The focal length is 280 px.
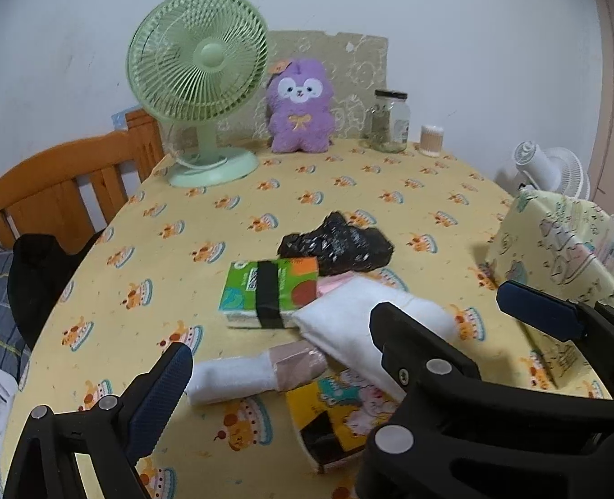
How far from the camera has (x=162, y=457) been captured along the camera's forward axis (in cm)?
11.5

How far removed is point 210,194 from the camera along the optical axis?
0.397 m

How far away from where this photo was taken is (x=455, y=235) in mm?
306

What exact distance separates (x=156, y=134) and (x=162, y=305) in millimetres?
526

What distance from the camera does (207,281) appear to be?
244 mm

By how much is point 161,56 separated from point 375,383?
40.8 centimetres

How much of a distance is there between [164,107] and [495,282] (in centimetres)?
44.7

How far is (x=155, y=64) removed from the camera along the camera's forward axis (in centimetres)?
25.7

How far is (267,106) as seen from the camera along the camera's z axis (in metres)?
0.581

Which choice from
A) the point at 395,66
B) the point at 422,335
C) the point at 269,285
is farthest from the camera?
the point at 395,66

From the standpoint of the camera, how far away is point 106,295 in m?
0.225

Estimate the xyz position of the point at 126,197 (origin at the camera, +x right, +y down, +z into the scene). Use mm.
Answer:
(-485, -151, 632)

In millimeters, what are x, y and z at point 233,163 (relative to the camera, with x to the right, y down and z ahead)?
(-124, -149, 451)

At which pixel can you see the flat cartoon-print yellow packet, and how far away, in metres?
(339,418), 0.125 metres

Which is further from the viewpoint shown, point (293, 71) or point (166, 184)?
point (293, 71)

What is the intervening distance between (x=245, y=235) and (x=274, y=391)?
0.187 m

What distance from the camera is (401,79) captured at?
0.567m

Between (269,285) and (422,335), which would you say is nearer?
(422,335)

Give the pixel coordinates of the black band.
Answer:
(269,289)
